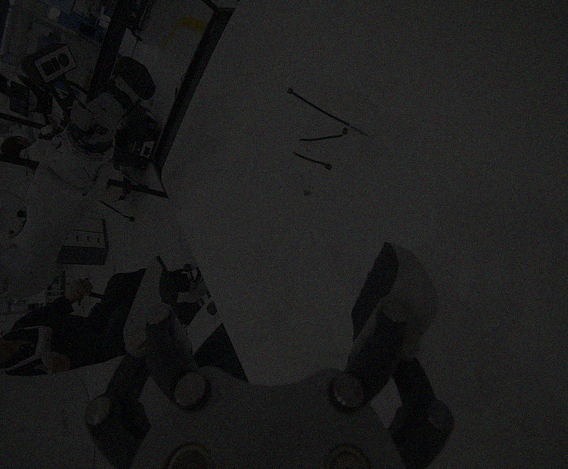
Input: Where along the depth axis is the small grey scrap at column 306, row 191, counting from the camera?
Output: 25.7cm
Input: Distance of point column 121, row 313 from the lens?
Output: 91.5cm
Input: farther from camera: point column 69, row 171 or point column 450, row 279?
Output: Point column 69, row 171
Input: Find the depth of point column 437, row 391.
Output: 15.4cm
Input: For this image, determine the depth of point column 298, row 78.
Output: 28.4cm
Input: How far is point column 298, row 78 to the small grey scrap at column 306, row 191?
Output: 16.1cm
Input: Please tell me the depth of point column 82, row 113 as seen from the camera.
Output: 30.0cm
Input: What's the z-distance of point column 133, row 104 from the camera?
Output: 32.5cm
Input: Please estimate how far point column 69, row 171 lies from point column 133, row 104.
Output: 17.8cm
